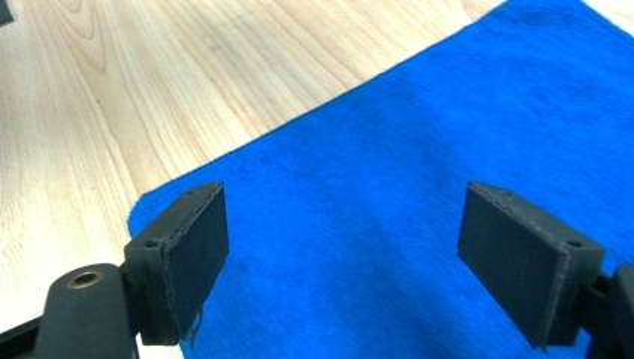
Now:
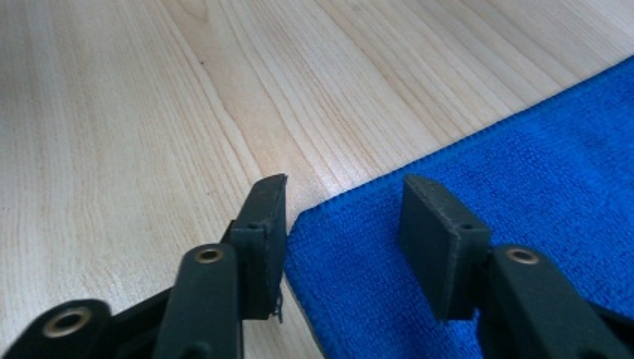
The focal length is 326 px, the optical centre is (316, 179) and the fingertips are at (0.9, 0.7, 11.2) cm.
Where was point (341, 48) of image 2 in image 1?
[197, 80]
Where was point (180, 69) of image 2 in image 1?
[82, 107]
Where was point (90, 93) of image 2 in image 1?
[17, 130]
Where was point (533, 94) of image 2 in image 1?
[326, 97]
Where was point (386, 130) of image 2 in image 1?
[217, 134]
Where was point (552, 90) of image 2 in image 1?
[340, 92]
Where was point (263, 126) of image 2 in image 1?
[135, 140]
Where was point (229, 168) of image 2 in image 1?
[108, 170]
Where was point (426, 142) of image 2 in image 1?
[243, 138]
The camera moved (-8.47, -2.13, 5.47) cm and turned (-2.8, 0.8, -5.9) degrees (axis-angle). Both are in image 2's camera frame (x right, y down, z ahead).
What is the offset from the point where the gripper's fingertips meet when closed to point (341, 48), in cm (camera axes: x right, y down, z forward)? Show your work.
In image 1: (197, 80)
Lens distortion: small
With the camera's turn undone = (197, 80) rotated by (2.8, -0.8, 5.9) degrees = (202, 49)
Disparity in x = 202 - 341 = -139 px
Pixels from centre = 202 - 316 = -114 px
Depth = (focal length · move right - pixels from centre · move ahead) / disparity = (326 · (-8.47) - (-114) · 5.47) / (-139) = (-2761.22 - (-623.58)) / (-139) = -2137.64 / (-139) = 15.4 cm
Right of the camera = (x - centre x) · depth / focal length = (341 - 316) · 15.4 / 326 = 1.2 cm
Down from the camera = (y - centre y) · depth / focal length = (48 - 179) · 15.4 / 326 = -6.2 cm
From the fingertips = (right, down, depth) - fingertips = (1.2, -6.2, 15.4) - (0.9, 0.7, 11.2) = (0.3, -6.9, 4.2) cm
Between the fingers? no
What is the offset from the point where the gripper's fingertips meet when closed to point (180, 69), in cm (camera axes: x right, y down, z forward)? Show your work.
In image 1: (82, 107)
Lens distortion: small
With the camera's turn undone = (82, 107) rotated by (2.8, -0.8, 5.9) degrees = (81, 65)
Disparity in x = 81 - 180 = -99 px
Pixels from centre = 81 - 316 = -235 px
Depth = (focal length · move right - pixels from centre · move ahead) / disparity = (326 · (-8.47) - (-235) · 5.47) / (-99) = (-2761.22 - (-1285.45)) / (-99) = -1475.77 / (-99) = 14.9 cm
Right of the camera = (x - centre x) · depth / focal length = (180 - 316) · 14.9 / 326 = -6.2 cm
Down from the camera = (y - centre y) · depth / focal length = (69 - 179) · 14.9 / 326 = -5.0 cm
From the fingertips = (right, down, depth) - fingertips = (-6.2, -5.0, 14.9) - (0.9, 0.7, 11.2) = (-7.1, -5.7, 3.7) cm
Between the fingers? no
